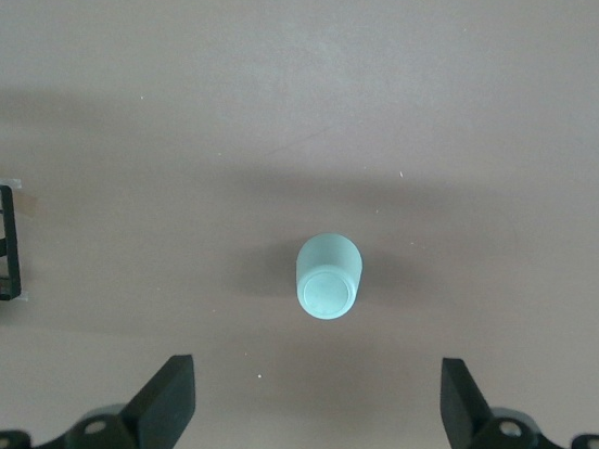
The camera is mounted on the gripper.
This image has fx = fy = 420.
How far is the mint-green cup at x=328, y=274 from where the fingertips are (centimetres)? ~23.2 cm
